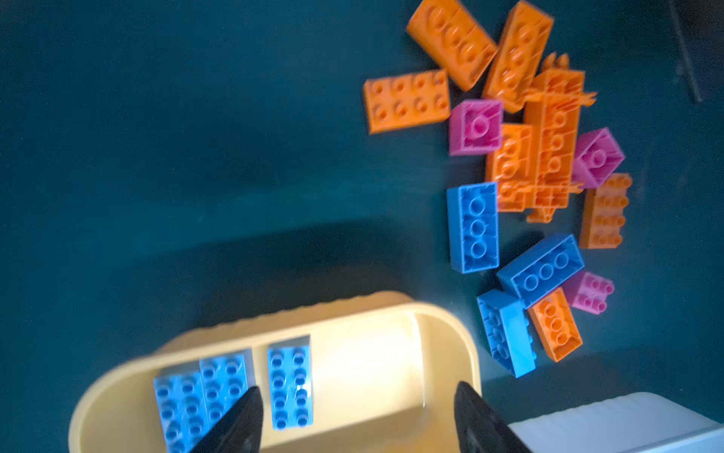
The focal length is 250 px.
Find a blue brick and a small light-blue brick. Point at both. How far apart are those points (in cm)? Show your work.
Blue brick: at (471, 200), depth ≈ 19.8 cm
Small light-blue brick: at (506, 323), depth ≈ 20.9 cm
Difference in the image plane ≈ 9.8 cm
Depth difference = 20.9 - 19.8 = 1.1 cm
Total distance = √(difference in the image plane² + depth difference²) = √(9.8² + 1.1²) = 9.9 cm
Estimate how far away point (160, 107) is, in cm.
17.8
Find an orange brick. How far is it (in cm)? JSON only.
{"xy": [443, 27], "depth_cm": 18.7}
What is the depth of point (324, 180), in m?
0.20
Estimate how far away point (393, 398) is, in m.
0.24
